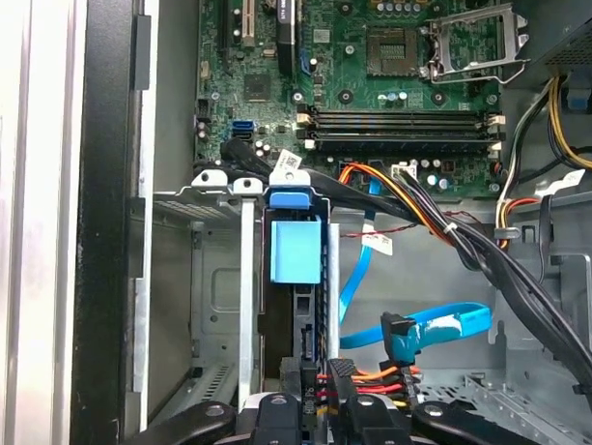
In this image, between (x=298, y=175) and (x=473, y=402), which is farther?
(x=473, y=402)

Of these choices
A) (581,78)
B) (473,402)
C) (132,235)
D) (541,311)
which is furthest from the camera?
(581,78)

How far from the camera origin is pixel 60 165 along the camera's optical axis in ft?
1.066

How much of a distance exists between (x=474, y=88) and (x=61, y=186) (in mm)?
351

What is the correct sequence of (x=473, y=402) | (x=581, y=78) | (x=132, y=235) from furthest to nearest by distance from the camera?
1. (x=581, y=78)
2. (x=473, y=402)
3. (x=132, y=235)

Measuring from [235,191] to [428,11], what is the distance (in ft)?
0.849

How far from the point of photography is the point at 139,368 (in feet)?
0.486

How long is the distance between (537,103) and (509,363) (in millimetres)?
204

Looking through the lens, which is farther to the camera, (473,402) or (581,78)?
(581,78)

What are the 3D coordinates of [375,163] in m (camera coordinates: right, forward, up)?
(0.058, 0.281, 0.043)

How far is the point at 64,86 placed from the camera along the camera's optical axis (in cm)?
33.1

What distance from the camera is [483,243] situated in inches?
9.46

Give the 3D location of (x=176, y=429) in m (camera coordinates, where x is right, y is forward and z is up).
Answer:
(-0.030, 0.095, -0.052)

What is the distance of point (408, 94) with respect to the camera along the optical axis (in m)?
0.311

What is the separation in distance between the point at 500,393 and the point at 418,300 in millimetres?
90

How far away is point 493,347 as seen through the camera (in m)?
0.314

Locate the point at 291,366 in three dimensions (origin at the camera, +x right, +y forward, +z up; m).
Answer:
(-0.002, 0.146, -0.055)

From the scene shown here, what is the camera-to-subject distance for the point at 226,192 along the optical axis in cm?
17.5

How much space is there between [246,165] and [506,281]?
0.169 m

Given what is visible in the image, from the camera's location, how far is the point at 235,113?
1.012 ft

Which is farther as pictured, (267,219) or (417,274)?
(417,274)

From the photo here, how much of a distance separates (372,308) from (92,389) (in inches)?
8.88

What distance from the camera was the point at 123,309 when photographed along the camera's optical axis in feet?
0.474
